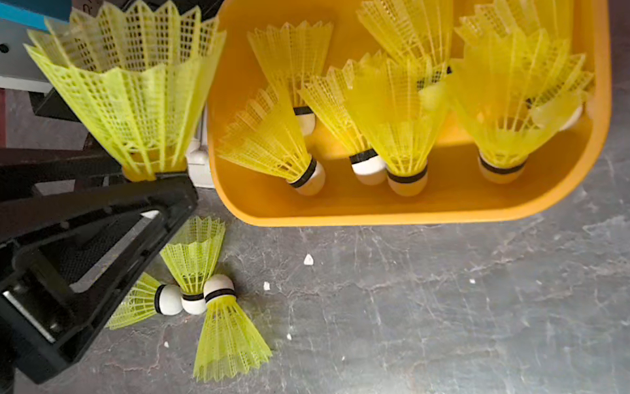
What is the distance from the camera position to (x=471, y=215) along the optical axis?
0.753ft

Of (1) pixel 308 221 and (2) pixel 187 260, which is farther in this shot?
(2) pixel 187 260

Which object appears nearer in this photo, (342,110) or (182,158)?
(182,158)

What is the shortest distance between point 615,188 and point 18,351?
11.83 inches

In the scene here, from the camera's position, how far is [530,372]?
0.274 m

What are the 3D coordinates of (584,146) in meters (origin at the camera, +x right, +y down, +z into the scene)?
(0.124, -0.022, 0.207)

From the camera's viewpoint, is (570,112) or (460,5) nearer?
(570,112)

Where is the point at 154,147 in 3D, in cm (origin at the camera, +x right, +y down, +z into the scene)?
(-5.9, -1.7, 16.1)

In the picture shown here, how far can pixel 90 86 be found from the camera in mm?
142

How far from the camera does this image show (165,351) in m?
0.444

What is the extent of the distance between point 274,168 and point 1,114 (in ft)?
1.950

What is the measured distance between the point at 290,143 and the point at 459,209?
12.6 centimetres

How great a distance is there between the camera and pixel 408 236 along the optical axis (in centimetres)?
31.6

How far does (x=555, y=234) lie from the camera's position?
26.9 cm

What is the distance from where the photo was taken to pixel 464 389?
29.4 centimetres

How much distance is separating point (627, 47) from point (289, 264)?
0.262m

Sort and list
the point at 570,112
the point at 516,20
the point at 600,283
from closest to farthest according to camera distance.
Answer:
the point at 570,112
the point at 516,20
the point at 600,283

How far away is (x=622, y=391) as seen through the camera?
0.822ft

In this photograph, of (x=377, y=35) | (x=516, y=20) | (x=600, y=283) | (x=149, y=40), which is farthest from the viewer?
(x=377, y=35)

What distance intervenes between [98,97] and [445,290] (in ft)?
0.793

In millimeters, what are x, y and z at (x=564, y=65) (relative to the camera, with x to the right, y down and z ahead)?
(125, -61, 226)

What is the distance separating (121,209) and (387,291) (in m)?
0.210

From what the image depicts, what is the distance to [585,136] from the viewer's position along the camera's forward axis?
20.8cm
